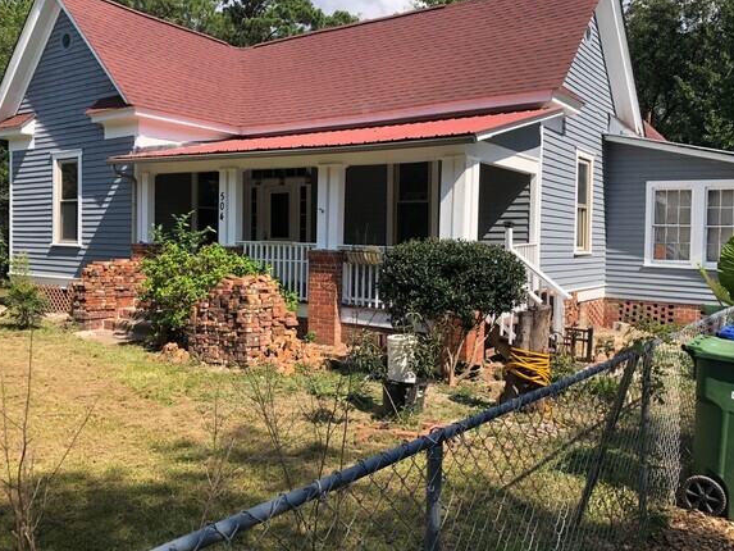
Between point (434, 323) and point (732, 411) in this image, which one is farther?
point (434, 323)

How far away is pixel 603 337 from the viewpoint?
13.1 meters

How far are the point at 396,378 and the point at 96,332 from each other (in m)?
7.27

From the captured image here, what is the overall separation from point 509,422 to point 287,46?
1461 cm

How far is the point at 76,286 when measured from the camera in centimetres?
1243

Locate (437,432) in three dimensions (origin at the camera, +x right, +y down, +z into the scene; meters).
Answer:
(0.23, 0.52, 2.22)

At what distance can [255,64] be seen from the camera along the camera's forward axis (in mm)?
18343

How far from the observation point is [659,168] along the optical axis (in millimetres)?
14129

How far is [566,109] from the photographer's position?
12.5m

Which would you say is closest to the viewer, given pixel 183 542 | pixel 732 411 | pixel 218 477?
pixel 183 542

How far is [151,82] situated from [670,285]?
1210cm

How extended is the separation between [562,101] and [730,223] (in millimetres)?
4365

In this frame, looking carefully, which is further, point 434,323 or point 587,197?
point 587,197

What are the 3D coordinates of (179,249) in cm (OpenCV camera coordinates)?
(-308, -43, 1086)

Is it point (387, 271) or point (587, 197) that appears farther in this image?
point (587, 197)

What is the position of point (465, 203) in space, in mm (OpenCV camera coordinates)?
(1439, -1058, 9673)

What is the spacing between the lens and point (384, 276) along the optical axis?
835 centimetres

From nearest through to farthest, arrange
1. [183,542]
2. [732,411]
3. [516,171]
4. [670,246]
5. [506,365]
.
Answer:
1. [183,542]
2. [732,411]
3. [506,365]
4. [516,171]
5. [670,246]

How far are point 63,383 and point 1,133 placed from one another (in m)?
11.4

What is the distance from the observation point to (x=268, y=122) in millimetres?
15313

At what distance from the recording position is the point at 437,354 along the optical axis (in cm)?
793

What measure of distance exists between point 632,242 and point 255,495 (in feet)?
40.2

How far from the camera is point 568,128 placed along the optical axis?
13.3 m
